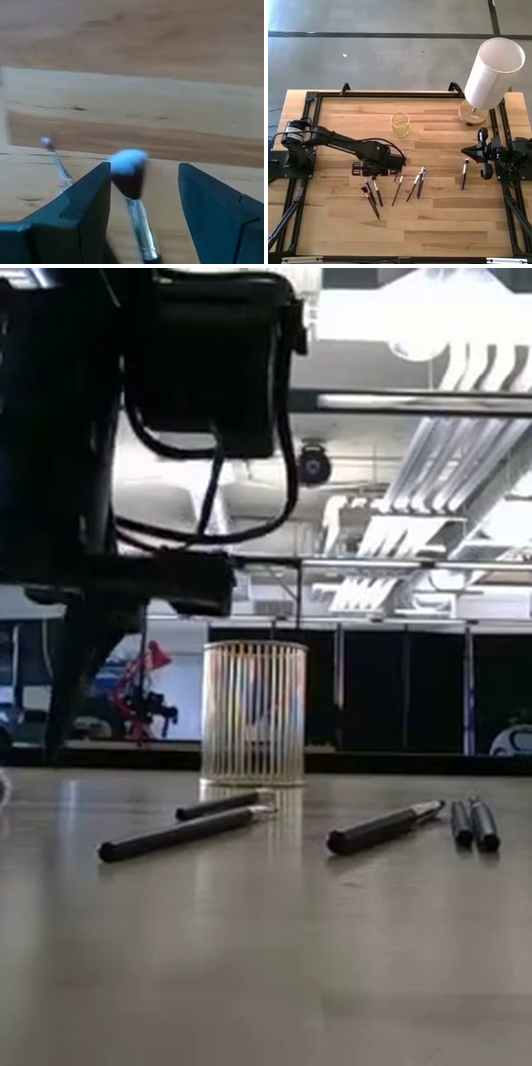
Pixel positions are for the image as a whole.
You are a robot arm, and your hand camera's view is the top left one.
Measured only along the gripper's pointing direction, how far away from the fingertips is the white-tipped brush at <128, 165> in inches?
0.9 inches

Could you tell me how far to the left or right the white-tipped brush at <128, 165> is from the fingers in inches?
left 0.4 inches

